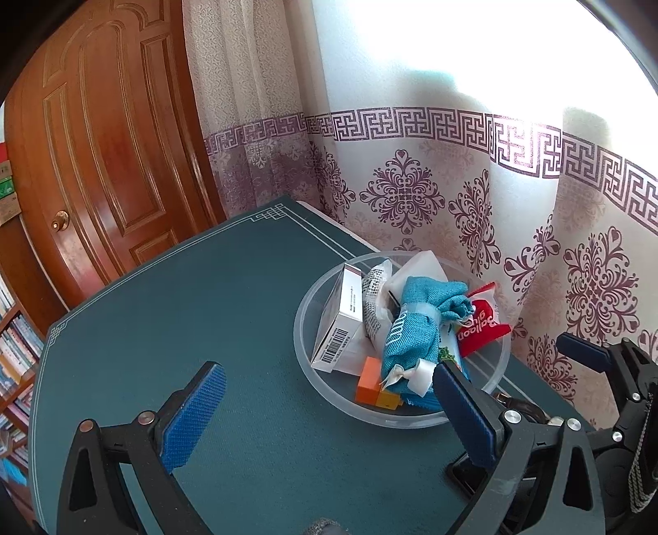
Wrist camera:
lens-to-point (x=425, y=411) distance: 8 inches
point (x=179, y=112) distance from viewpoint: 23 inches
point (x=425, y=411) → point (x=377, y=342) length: 3 inches
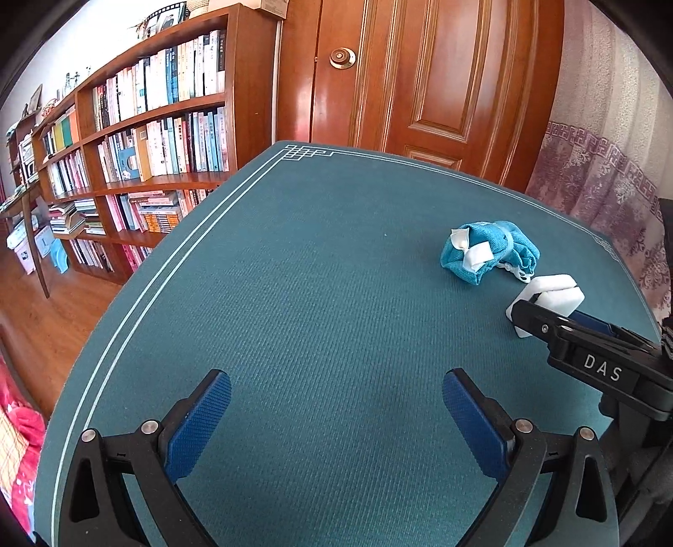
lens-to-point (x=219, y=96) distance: 17 inches
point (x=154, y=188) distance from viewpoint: 26 inches
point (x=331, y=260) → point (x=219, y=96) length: 23 inches
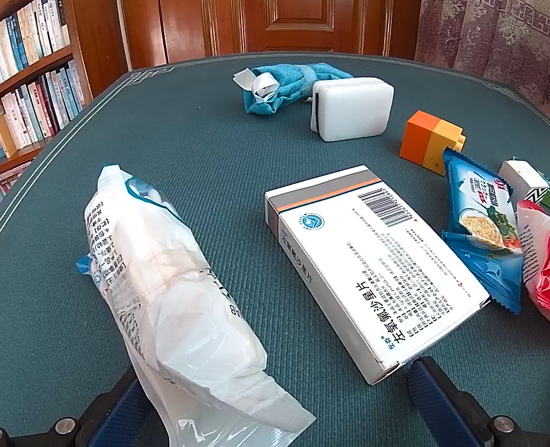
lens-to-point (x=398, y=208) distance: 6 inches
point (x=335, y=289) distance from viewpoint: 4 inches
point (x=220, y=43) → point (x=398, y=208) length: 33 inches
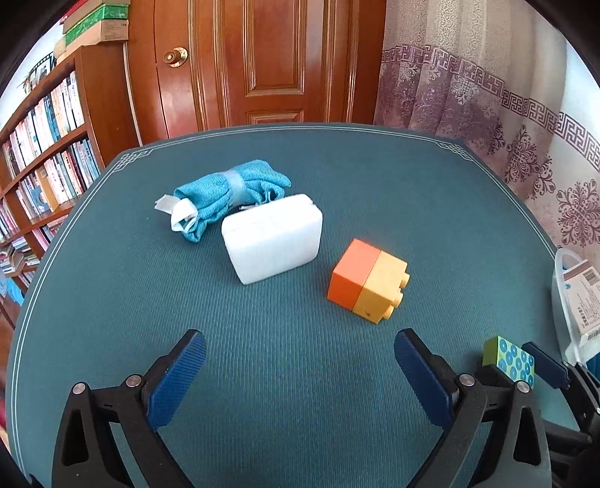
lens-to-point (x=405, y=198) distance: 9 inches
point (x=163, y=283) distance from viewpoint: 6 inches
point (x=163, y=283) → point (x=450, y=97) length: 23 inches
